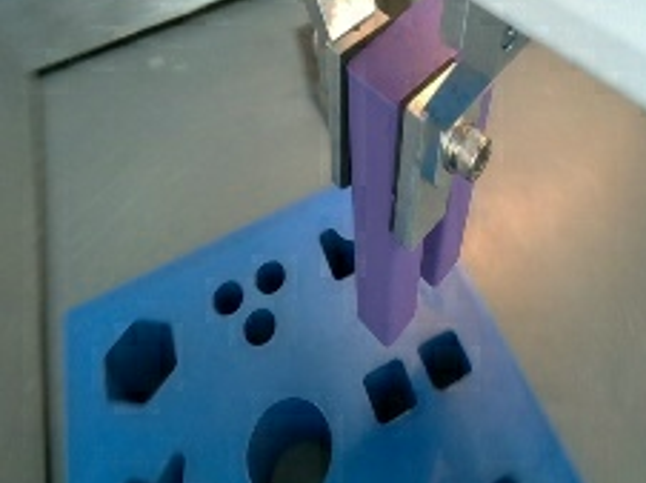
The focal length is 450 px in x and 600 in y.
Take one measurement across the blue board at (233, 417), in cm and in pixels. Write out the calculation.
Actual span ≈ 24.8 cm
Edge pixels: (67, 417), (541, 417)
Apparent span = 541 − 67 = 474 px
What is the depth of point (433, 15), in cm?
13.1
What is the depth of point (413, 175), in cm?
12.0
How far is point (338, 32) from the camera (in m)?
0.125
